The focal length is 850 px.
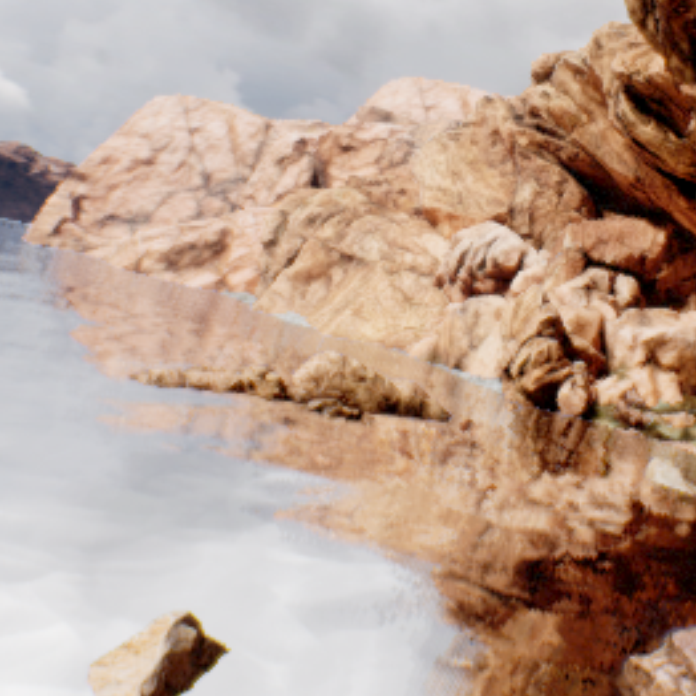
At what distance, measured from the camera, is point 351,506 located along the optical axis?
3023 centimetres

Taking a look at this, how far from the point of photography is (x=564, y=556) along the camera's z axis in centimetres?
2885

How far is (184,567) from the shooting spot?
22816mm

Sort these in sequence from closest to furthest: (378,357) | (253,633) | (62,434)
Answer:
(253,633) → (62,434) → (378,357)

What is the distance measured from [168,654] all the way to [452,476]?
69.1 feet

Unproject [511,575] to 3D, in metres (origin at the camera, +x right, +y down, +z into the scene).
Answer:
(4.95, 6.23, 26.26)

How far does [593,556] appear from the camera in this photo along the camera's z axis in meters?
29.4

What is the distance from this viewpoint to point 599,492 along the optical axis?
128 feet

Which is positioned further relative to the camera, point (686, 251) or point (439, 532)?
point (686, 251)

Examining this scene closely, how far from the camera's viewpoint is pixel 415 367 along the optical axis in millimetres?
70938

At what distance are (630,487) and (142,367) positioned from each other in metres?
25.2

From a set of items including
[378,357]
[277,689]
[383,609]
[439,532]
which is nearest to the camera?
[277,689]

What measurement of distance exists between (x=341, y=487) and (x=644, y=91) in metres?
41.4

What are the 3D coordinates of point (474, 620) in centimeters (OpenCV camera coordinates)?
(331, 633, 2261)

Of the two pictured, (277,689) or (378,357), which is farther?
(378,357)

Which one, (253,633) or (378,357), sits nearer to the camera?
(253,633)

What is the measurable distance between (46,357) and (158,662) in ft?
102

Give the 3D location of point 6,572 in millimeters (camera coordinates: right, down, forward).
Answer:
(-6896, 4307, 20874)

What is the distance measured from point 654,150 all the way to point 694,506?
3050 centimetres

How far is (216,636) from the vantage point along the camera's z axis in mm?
19654

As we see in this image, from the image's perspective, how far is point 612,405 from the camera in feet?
205

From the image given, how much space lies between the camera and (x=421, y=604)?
75.6ft

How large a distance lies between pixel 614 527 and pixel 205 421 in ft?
56.0
